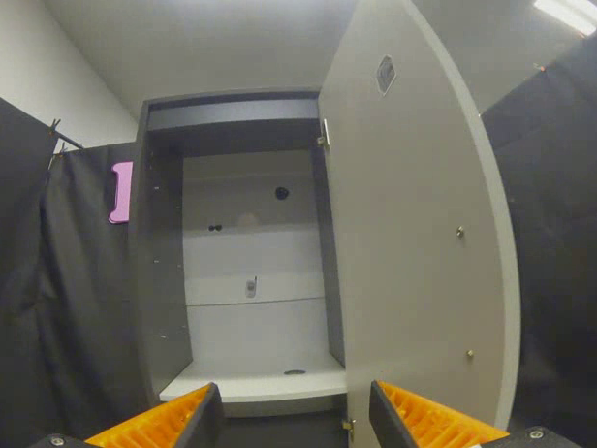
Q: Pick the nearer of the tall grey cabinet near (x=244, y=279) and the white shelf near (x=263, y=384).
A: the white shelf
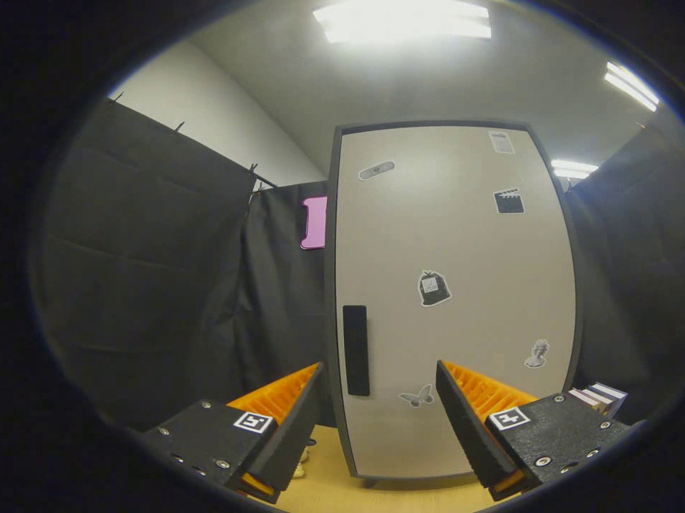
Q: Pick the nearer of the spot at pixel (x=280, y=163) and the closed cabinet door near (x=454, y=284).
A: the closed cabinet door near (x=454, y=284)
